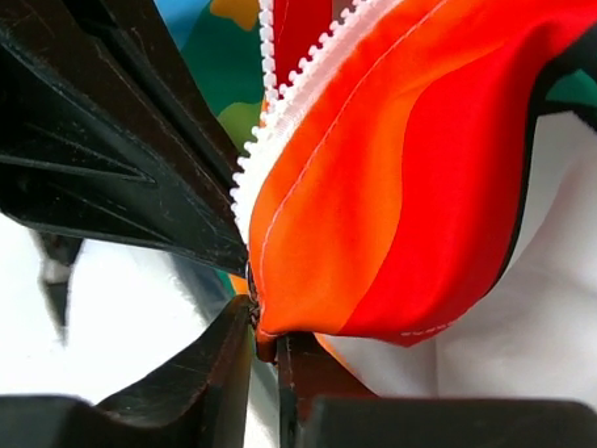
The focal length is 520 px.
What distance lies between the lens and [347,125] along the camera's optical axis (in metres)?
0.100

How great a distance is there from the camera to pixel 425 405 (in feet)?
0.111

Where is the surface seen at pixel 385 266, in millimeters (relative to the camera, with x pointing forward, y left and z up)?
(101, -17, -8)

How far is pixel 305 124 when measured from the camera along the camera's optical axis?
101 millimetres

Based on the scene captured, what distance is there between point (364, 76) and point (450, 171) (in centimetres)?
2.4

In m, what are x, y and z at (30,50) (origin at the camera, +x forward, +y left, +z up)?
(0.109, 0.057, 0.037)

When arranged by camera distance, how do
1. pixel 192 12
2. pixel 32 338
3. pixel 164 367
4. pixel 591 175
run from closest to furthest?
1. pixel 164 367
2. pixel 591 175
3. pixel 192 12
4. pixel 32 338

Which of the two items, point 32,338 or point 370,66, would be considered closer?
point 370,66

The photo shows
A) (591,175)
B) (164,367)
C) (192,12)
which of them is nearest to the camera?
(164,367)

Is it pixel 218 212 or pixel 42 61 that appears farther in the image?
pixel 218 212

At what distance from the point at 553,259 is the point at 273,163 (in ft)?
0.242

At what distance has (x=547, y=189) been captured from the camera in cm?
12.8

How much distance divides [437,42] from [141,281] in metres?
0.201

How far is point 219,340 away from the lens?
0.349 ft

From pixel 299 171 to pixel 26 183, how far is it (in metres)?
0.093

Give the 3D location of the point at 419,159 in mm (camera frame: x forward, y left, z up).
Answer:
(96, -22, 12)

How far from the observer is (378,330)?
106 millimetres

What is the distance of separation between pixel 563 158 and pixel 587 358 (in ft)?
0.156

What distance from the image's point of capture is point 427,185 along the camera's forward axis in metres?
0.096

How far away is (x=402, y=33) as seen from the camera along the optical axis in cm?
9.6

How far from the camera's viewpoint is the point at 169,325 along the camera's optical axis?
235 millimetres

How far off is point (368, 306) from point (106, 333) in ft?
0.734

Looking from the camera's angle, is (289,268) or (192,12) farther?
(192,12)
